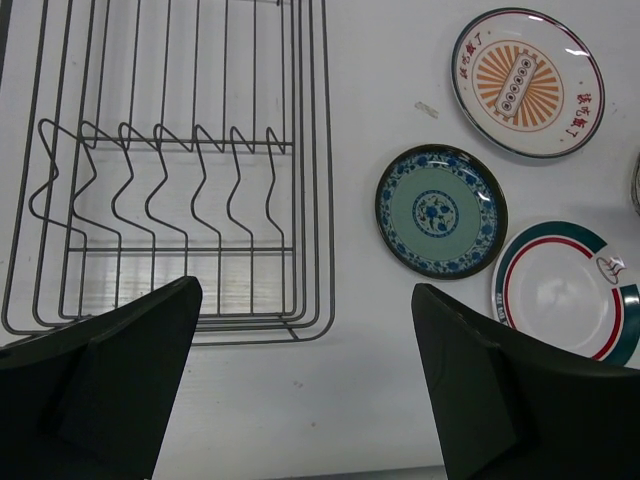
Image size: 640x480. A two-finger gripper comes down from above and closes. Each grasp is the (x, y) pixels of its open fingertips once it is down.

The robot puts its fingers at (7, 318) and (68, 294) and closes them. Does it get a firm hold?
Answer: No

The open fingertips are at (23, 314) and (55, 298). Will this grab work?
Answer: Yes

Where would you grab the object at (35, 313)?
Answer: [[20, 293], [70, 324]]

